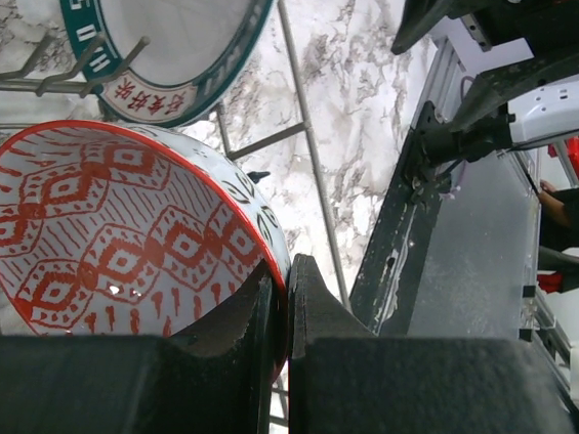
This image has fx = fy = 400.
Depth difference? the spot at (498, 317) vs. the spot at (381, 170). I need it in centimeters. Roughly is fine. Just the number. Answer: 19
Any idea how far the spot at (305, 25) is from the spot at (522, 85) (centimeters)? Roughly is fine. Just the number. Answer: 28
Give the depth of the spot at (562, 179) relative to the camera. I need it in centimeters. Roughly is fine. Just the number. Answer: 175
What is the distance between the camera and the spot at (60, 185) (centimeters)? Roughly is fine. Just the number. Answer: 16
